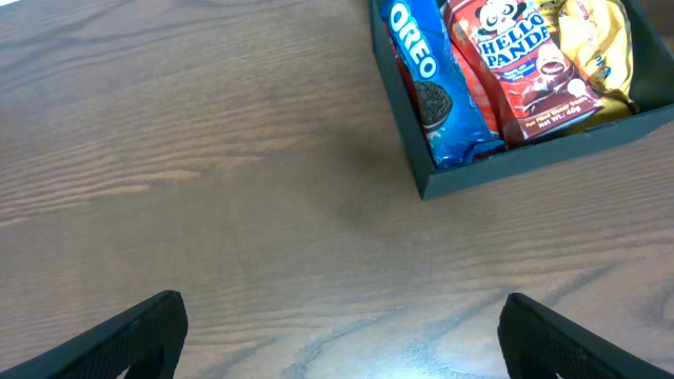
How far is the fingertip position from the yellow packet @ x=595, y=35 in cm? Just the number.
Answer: 32.0
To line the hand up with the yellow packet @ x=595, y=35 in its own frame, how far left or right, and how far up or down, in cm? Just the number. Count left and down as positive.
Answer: -20.9, -6.4
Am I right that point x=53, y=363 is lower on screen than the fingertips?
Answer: yes
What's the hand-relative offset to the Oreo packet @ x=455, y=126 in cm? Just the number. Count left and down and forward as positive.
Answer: -8.4, -0.4, 17.2
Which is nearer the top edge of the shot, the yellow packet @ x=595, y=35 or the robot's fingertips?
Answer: the yellow packet @ x=595, y=35
